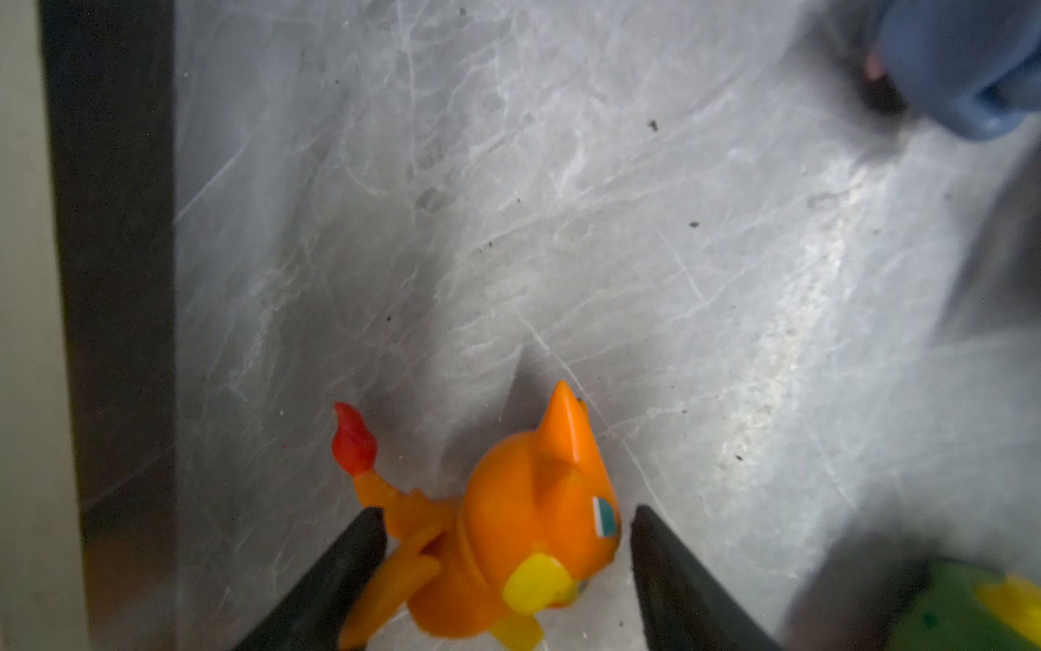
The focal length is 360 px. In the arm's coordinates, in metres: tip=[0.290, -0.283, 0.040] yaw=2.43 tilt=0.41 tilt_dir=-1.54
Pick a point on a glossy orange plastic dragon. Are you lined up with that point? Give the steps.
Glossy orange plastic dragon: pixel (523, 546)
Spot straight below the gripper: (510, 525)
Gap right in the image ≈ 0.007 m
Gap up in the image ≈ 0.004 m
Image right, in the arm's axes = (cos(yaw), sin(yaw)) = (cos(2.43), sin(2.43)) = (-0.757, 0.653)
Image up, in the arm's axes = (-sin(yaw), cos(yaw)) = (-0.653, -0.757)
Move = gap right × image right + gap up × image up = 0.007 × (-0.757, 0.653) + 0.004 × (-0.653, -0.757) = (-0.008, 0.002) m
New position = tip + move = (0.290, -0.283) + (-0.008, 0.002) = (0.282, -0.281) m
Length of the move = √((-0.008)² + 0.002²) = 0.008 m
Lined up (within 0.02 m)? 0.008 < 0.02, so yes
